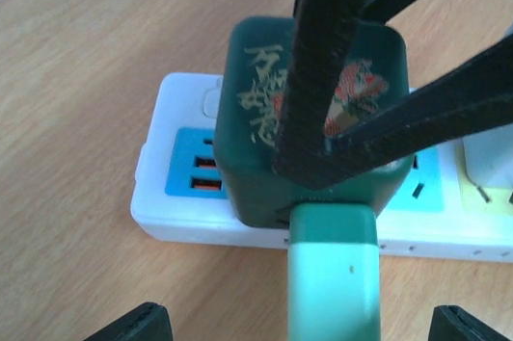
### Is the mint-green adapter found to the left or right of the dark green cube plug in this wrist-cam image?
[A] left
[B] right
B

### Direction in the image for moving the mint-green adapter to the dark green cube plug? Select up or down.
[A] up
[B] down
A

